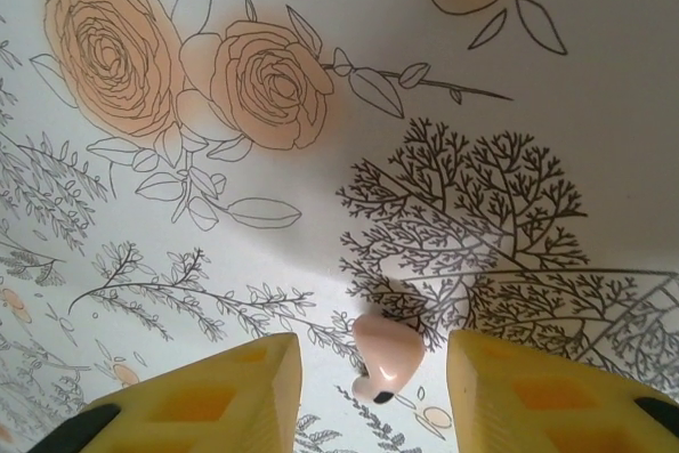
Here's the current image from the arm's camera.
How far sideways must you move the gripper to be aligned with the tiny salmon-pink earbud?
4 millimetres to the right or so.

